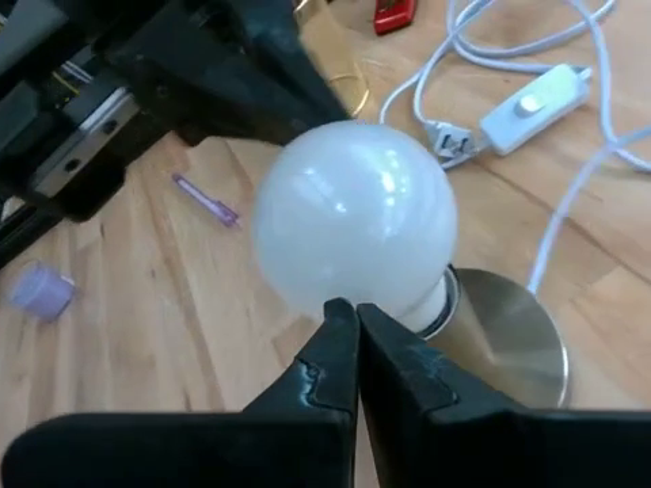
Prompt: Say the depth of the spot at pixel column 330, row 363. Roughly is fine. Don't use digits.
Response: seven centimetres

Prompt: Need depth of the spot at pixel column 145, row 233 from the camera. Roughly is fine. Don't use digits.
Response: forty-three centimetres

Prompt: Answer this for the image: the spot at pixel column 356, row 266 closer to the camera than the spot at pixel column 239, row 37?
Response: yes

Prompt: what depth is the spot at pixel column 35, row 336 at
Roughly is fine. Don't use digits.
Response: forty-two centimetres

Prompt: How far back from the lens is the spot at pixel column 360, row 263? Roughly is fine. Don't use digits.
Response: eleven centimetres

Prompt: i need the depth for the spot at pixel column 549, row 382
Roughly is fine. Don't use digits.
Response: nineteen centimetres

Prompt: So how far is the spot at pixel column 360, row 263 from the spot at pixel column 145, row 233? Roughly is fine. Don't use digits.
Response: thirty-seven centimetres

